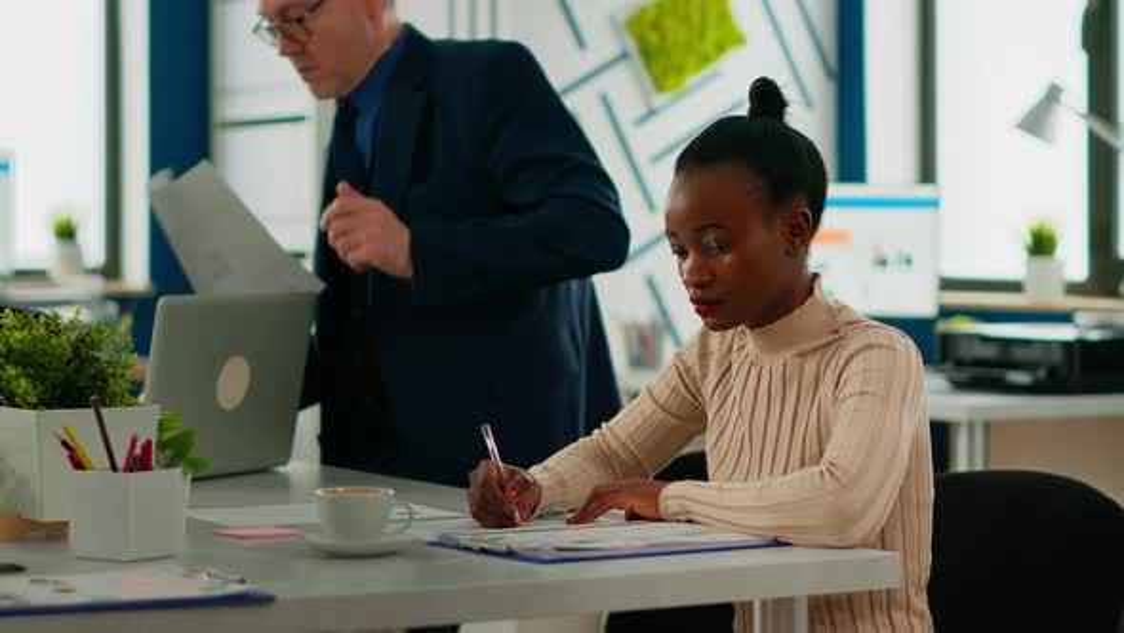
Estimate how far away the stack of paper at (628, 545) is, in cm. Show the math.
Edges: (431, 543), (783, 543)
Actual span across the view ≈ 38.2 cm
Apparent span = 783 − 431 = 352 px
Focal length ≈ 2680 px
Distance from the camera = focal length × actual span ÷ apparent span = 2680 × 38.2 ÷ 352 = 290.8 cm
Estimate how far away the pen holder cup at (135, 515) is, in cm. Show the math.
Edges: (69, 514), (186, 514)
Actual span across the view ≈ 12.6 cm
Apparent span = 186 − 69 = 117 px
Distance from the camera = focal length × actual span ÷ apparent span = 2680 × 12.6 ÷ 117 = 288.6 cm
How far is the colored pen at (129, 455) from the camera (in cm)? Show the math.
Edges: (135, 433), (127, 472)
Actual span across the view ≈ 4.3 cm
Apparent span = √((135 − 127)² + (472 − 433)²) = 40 px
Distance from the camera = focal length × actual span ÷ apparent span = 2680 × 4.3 ÷ 40 = 288.1 cm
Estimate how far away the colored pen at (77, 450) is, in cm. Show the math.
Edges: (65, 426), (90, 469)
Actual span across the view ≈ 5.6 cm
Apparent span = √((90 − 65)² + (469 − 426)²) = 50 px
Distance from the camera = focal length × actual span ÷ apparent span = 2680 × 5.6 ÷ 50 = 300.2 cm
